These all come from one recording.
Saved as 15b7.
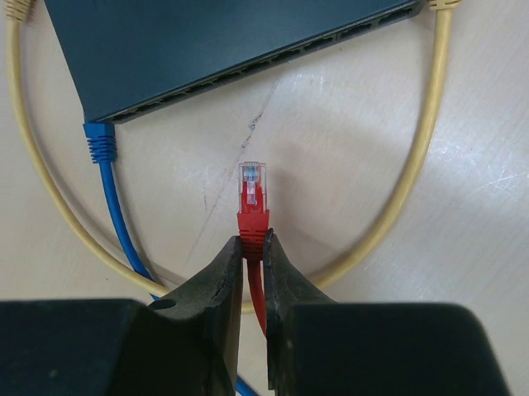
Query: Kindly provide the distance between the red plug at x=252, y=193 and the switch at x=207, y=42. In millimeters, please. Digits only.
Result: 68
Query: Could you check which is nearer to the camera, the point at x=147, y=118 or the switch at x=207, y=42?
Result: switch at x=207, y=42
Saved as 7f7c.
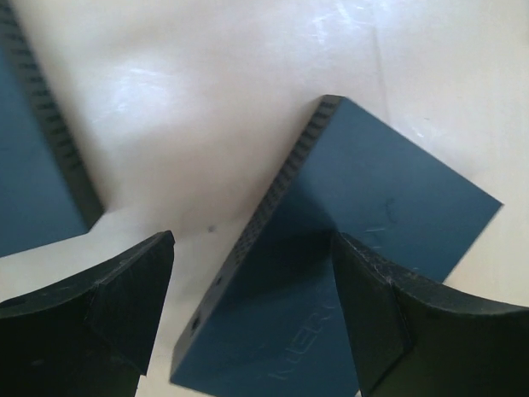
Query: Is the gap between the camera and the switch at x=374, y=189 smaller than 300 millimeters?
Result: yep
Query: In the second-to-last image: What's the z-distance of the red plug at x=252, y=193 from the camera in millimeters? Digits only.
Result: 137
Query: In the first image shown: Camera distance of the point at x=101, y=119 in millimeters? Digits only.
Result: 157
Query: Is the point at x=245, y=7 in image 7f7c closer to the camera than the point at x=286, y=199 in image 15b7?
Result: yep
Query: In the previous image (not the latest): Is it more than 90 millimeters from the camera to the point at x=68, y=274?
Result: yep
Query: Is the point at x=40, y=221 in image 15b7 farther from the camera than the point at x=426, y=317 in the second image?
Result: yep
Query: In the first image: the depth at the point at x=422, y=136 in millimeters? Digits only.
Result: 148
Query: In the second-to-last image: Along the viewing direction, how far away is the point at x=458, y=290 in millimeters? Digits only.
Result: 164
